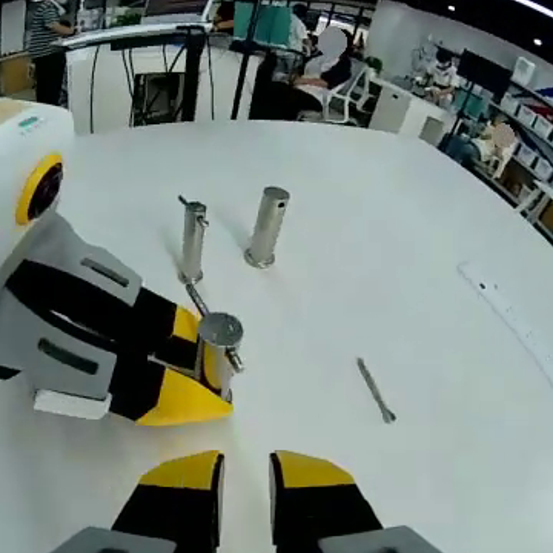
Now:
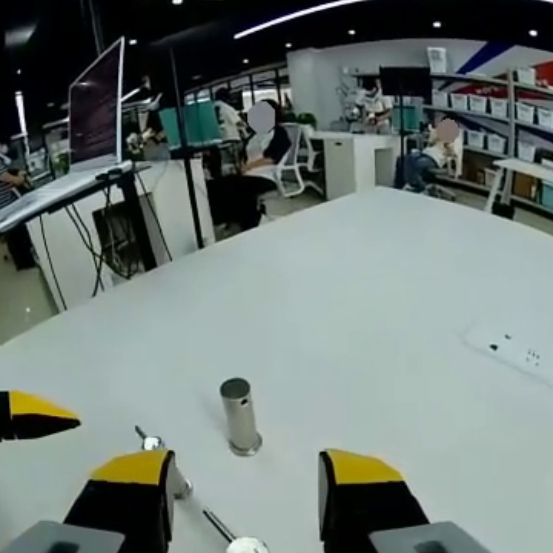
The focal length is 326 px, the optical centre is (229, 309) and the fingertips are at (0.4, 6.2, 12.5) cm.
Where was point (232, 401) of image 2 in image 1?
[271, 201]
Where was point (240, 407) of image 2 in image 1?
[274, 211]
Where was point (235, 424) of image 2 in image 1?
[261, 228]
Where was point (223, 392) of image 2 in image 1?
[266, 193]
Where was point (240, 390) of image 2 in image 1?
[280, 195]
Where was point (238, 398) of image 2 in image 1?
[278, 200]
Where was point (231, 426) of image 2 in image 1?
[255, 230]
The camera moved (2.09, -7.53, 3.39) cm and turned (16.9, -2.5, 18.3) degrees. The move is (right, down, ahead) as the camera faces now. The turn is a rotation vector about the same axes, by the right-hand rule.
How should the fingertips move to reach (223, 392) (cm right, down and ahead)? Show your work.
Match in image 1: (266, 193)
Lens distortion: too large to triangulate
Estimated depth ≈ 20.4 cm
Right of the camera = (x − centre x) × depth ÷ focal length = (223 − 229) × 20.4 ÷ 326 = -0.4 cm
Down from the camera = (y − centre y) × depth ÷ focal length = (392 − 309) × 20.4 ÷ 326 = 5.2 cm
Offset = (right, down, depth) − fingertips = (-0.4, 5.2, 20.4) − (0.4, 6.2, 12.5) = (-0.8, -1.0, 7.9) cm
Would closing now pinch that exact spot? no
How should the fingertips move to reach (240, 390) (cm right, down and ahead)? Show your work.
Match in image 1: (280, 195)
Lens distortion: too large to triangulate
Estimated depth ≈ 20.2 cm
Right of the camera = (x − centre x) × depth ÷ focal length = (240 − 229) × 20.2 ÷ 326 = 0.7 cm
Down from the camera = (y − centre y) × depth ÷ focal length = (390 − 309) × 20.2 ÷ 326 = 5.0 cm
Offset = (right, down, depth) − fingertips = (0.7, 5.0, 20.2) − (0.4, 6.2, 12.5) = (0.3, -1.2, 7.7) cm
Would closing now pinch that exact spot? no
